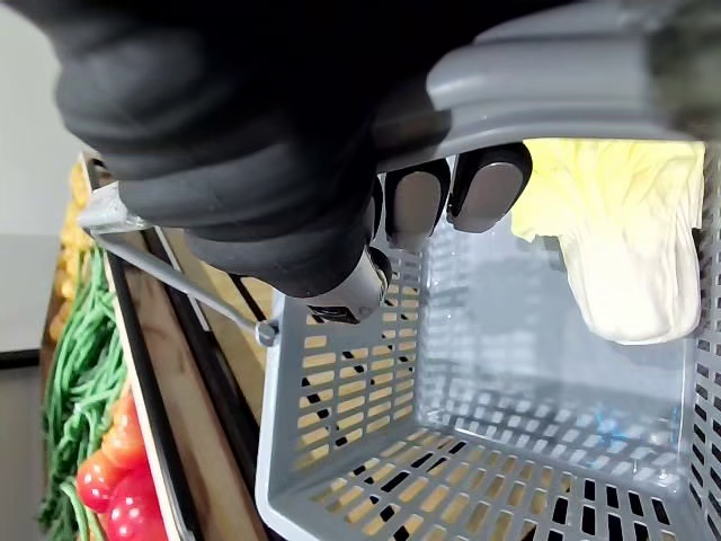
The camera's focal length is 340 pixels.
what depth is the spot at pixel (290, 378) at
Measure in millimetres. About 258 mm
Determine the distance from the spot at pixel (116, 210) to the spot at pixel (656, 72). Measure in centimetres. About 13.7 cm
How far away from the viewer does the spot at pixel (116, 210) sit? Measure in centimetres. About 11.2 cm
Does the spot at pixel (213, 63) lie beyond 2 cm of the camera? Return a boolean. True
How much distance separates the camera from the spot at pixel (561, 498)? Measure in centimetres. About 23.0 cm
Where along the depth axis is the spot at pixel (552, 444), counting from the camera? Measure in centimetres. About 28.3 cm
